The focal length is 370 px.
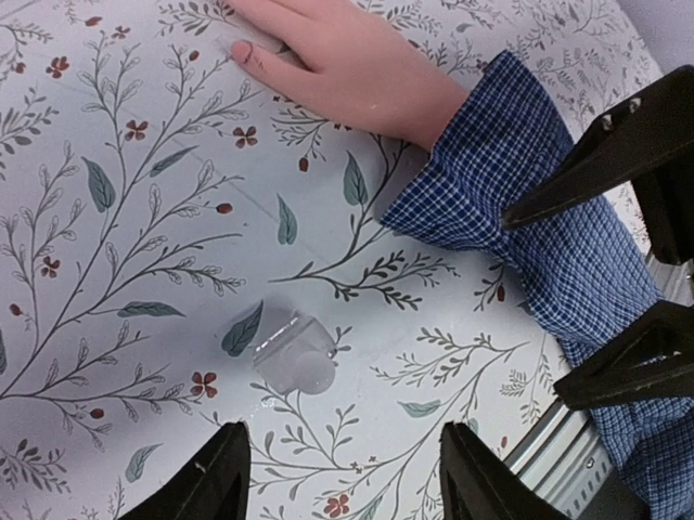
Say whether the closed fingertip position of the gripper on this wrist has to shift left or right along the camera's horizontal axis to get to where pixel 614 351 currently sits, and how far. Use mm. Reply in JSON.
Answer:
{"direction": "right", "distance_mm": 105}

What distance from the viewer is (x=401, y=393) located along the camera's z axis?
0.198 m

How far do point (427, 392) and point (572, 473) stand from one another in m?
0.178

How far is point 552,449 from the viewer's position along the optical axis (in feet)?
0.749

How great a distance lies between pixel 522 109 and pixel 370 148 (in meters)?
0.093

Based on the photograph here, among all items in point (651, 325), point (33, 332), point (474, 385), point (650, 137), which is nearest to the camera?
point (650, 137)

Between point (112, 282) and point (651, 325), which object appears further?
point (112, 282)

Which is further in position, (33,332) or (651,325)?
(33,332)

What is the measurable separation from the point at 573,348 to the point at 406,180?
0.559ft

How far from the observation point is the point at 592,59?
0.312 m

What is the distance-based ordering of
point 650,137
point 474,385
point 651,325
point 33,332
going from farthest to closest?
point 474,385, point 33,332, point 651,325, point 650,137

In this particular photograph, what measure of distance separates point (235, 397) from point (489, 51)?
307 mm

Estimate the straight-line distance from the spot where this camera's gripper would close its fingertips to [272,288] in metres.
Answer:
0.105

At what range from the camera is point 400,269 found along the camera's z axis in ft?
0.680

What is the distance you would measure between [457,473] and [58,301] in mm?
192

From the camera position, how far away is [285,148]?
196mm

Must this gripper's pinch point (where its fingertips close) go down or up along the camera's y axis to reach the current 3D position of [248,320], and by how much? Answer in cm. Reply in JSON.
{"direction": "up", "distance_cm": 1.9}

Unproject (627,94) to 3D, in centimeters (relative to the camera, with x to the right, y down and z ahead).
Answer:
(34.3, -19.4, 32.8)

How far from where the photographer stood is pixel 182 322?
170 millimetres

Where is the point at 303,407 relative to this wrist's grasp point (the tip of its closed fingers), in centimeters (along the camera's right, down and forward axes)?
(-2.2, 2.8, 8.8)

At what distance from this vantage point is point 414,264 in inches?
8.27

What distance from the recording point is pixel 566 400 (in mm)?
106

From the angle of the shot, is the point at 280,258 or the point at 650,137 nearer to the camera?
the point at 650,137

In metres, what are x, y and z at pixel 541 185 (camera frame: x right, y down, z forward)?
(0.061, -0.021, 0.102)

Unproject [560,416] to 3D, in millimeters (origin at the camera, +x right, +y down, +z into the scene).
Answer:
(167, 125, 233)

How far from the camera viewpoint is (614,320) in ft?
0.622

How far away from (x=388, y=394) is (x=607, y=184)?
156 mm
